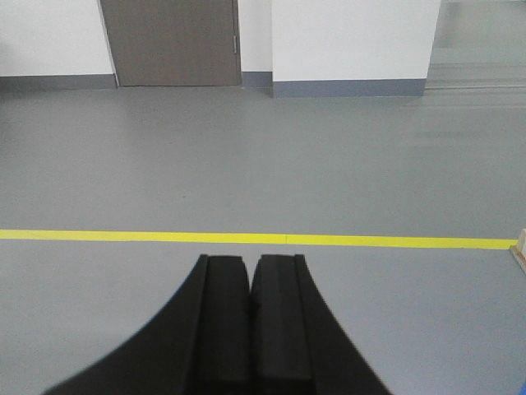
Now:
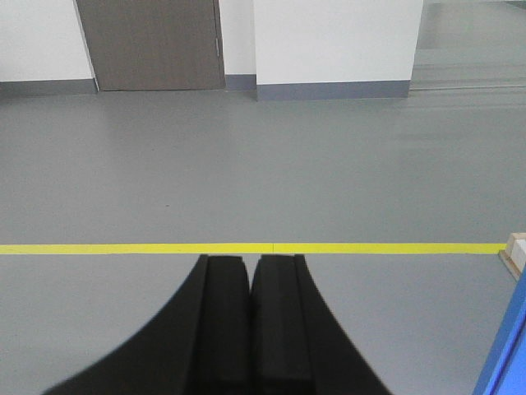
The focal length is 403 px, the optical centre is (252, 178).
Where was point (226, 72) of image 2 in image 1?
[243, 69]
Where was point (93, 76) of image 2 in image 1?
[113, 72]
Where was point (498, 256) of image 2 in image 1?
[509, 251]
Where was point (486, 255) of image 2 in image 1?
[497, 251]
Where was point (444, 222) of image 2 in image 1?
[456, 218]
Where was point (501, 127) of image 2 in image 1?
[517, 126]
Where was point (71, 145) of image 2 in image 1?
[92, 137]
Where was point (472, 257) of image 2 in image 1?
[484, 252]
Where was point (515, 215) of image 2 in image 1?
out of view
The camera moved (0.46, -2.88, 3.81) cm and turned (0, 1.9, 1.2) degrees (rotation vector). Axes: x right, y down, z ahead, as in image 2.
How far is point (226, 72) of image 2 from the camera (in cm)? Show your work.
In image 1: (243, 69)
Lens distortion: small
Corrected for the turn = (243, 69) rotated by (0, -1.9, -1.2) degrees = (227, 69)
Parallax in y = 69 - 72 = -3 px, too small to triangulate
Depth by eye ≈ 281.2 cm
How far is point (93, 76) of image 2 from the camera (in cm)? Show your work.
In image 1: (113, 72)
Lens distortion: small
Corrected for the turn = (113, 72) rotated by (0, -1.9, -1.2) degrees = (96, 74)
Parallax in x = 96 - 93 = 3 px, too small to triangulate
Depth by eye ≈ 289.3 cm
